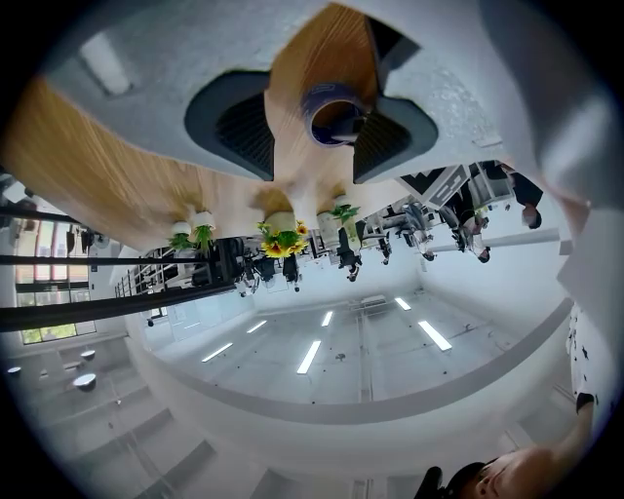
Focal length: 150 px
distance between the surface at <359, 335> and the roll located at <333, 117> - 4990 mm
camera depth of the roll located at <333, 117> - 195 mm
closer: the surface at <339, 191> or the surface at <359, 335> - the surface at <339, 191>
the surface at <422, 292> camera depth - 5059 mm
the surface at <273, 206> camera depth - 476 mm
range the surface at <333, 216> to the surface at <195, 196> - 427 mm
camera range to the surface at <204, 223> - 369 mm
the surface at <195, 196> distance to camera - 297 mm
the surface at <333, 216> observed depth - 517 mm
